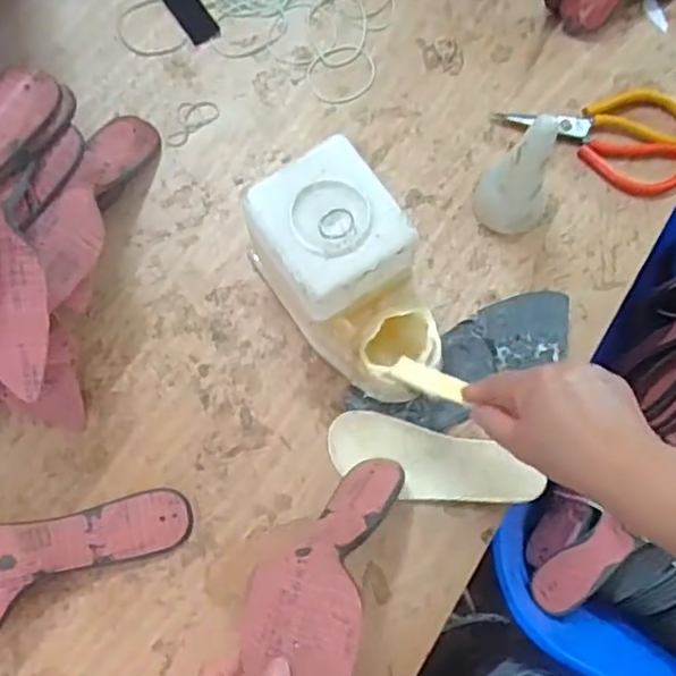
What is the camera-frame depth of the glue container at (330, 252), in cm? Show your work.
Edge pixels: (258, 181), (414, 398)
Physical size across the view ≈ 22.5 cm
Size in the image = √((414 − 258)² + (398 − 181)²) = 267 px
Focal length ≈ 690 px
Depth = focal length × physical size / size in the image = 690 × 22.5 / 267 = 58.1 cm
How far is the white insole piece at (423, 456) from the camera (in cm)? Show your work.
Edge pixels: (326, 438), (544, 491)
Physical size across the view ≈ 19.1 cm
Size in the image = √((544 − 326)² + (491 − 438)²) = 224 px
Depth = focal length × physical size / size in the image = 690 × 19.1 / 224 = 58.8 cm
